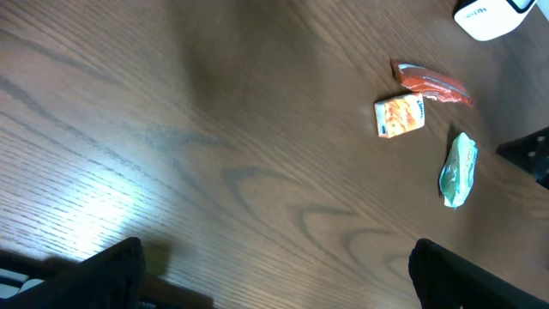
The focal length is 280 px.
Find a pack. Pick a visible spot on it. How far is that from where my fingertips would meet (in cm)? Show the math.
Where the fingertips would meet: pixel (273, 253), depth ≈ 9.5 cm
Pack: pixel (457, 170), depth ≈ 48.1 cm
Forward = object depth - fingertip depth = 48.1 - 9.5 = 38.6 cm
Right of the fingertips ≈ 31.7 cm
Down from the fingertips ≈ -0.7 cm
Straight-line distance = √(forward² + right² + down²) = √(38.6² + 31.7² + (-0.7)²) = 50.0 cm
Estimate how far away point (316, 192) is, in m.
0.40
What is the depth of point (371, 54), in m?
0.41
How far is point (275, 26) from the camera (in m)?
0.35
